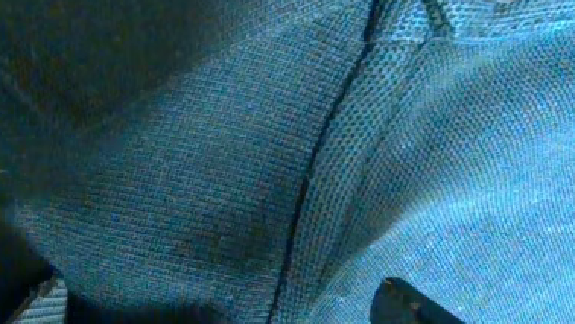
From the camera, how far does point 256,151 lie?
88mm

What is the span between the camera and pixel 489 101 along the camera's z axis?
0.318 ft

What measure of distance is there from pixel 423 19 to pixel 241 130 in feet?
0.12

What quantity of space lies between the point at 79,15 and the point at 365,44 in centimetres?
4.6

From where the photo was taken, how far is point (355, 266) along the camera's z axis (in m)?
0.11

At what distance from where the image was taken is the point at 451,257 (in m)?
0.12

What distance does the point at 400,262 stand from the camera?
0.375 ft

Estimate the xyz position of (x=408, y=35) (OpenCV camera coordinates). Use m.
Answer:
(0.020, -0.021, 0.084)

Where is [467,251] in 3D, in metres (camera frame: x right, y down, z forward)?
(0.040, 0.020, 0.119)

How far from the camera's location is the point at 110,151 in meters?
0.08

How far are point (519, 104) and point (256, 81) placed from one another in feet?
0.17

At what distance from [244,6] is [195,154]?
26 millimetres

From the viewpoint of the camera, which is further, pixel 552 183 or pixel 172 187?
pixel 552 183

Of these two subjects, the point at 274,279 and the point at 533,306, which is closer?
the point at 274,279

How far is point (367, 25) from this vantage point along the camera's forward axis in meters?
0.08

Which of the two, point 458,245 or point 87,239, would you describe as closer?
point 87,239

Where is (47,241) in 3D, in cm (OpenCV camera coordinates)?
(-4.1, 1.4, 8.1)

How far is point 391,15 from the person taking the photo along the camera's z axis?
0.268ft

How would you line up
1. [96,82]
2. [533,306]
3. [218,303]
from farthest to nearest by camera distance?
1. [533,306]
2. [218,303]
3. [96,82]

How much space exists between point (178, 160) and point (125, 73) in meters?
0.02

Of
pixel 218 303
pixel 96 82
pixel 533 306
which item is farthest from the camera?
pixel 533 306

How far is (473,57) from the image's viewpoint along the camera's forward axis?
0.09 metres
